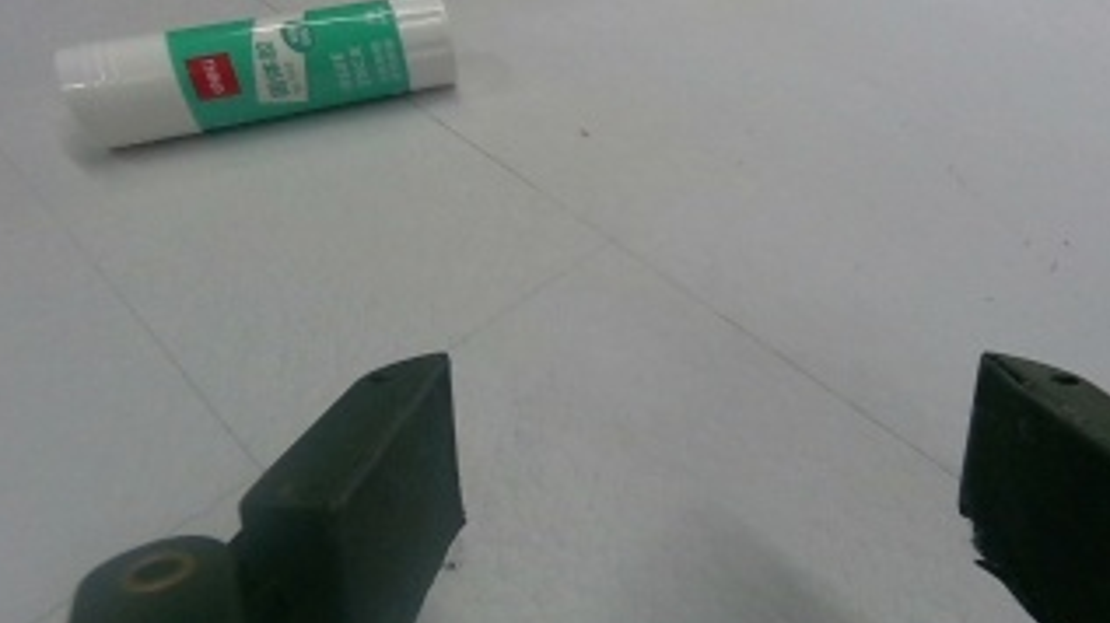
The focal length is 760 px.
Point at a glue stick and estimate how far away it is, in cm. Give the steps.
Pixel: (204, 78)
Edges: (69, 100), (449, 41)
Span in the image = √((449 - 69)² + (100 - 41)²) = 385 px
Actual span ≈ 9.6 cm
Distance = focal length × actual span / span in the image = 760 × 9.6 / 385 = 19.0 cm
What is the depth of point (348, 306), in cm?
17.2
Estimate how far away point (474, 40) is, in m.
0.244
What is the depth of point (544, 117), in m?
0.218
